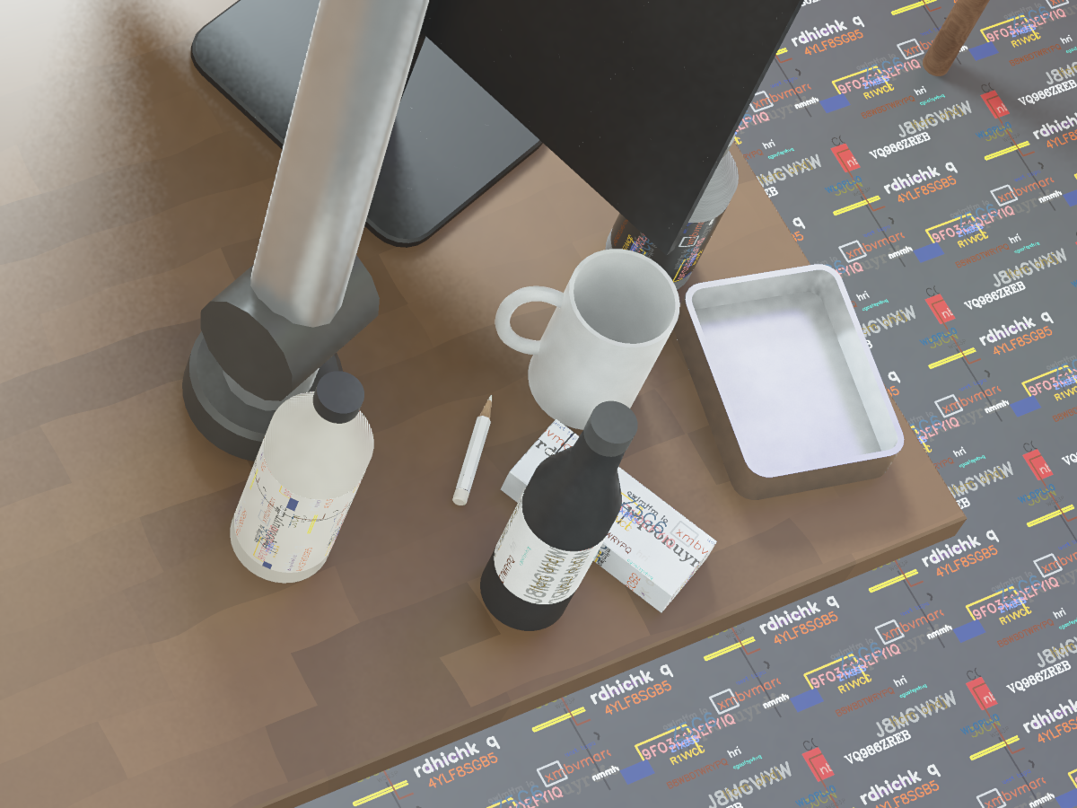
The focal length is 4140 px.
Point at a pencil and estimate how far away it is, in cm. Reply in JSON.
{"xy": [473, 455], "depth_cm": 277.2}
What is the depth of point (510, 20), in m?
2.735
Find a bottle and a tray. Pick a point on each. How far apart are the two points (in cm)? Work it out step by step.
Bottle: pixel (303, 481), depth ≈ 258.5 cm
Tray: pixel (787, 382), depth ≈ 287.0 cm
Offset in the image plane ≈ 32.5 cm
Depth offset = 287.0 - 258.5 = 28.5 cm
Total distance = √(offset in the image plane² + depth offset²) = √(32.5² + 28.5²) = 43.2 cm
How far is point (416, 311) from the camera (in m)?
2.827
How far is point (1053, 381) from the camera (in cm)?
403.6
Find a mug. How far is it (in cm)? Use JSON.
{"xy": [596, 333], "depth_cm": 271.9}
